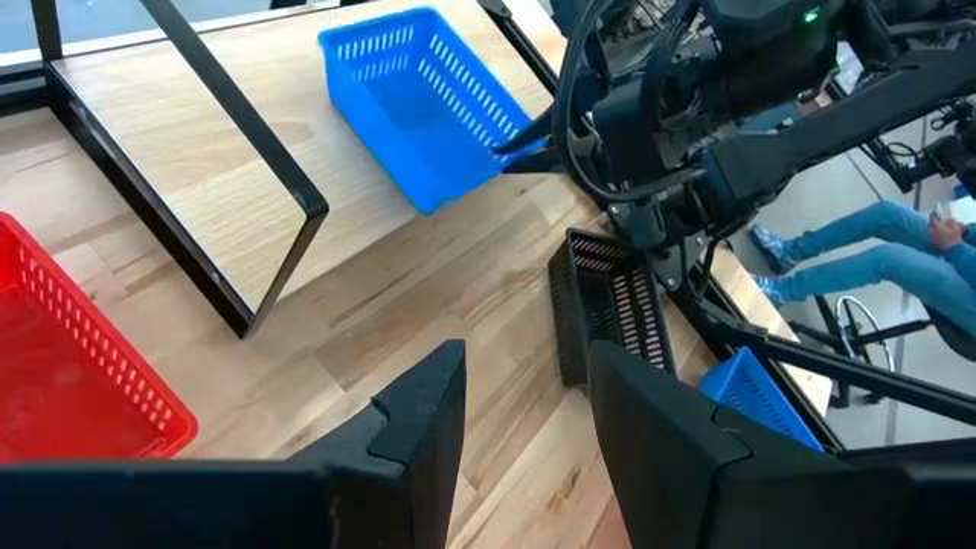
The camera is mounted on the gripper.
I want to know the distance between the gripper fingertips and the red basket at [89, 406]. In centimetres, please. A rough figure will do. About 30 cm.
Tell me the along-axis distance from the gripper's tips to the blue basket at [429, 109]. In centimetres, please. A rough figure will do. 39 cm from the fingertips.
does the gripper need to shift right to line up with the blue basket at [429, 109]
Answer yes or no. no
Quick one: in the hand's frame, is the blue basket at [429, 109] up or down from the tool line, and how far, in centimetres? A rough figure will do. 5 cm up.
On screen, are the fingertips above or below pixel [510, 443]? The fingertips appear above pixel [510, 443] in the camera image.
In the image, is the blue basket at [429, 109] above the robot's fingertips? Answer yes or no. Yes.
